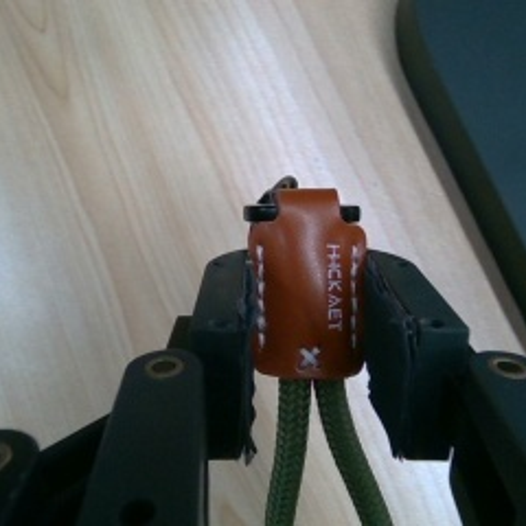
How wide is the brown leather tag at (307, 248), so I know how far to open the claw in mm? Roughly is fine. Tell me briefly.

About 19 mm across.

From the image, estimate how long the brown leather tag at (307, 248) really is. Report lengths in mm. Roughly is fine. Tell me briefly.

Somewhere around 35 mm.

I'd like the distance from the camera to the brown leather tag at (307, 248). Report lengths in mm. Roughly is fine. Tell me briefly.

85 mm or so.

